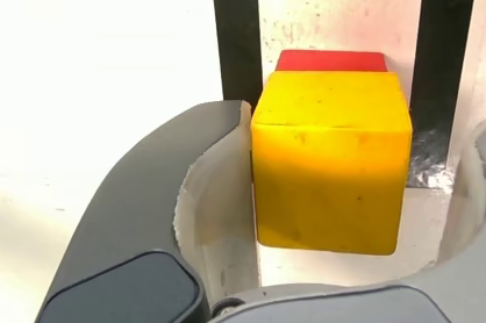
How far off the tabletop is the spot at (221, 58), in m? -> 0.000
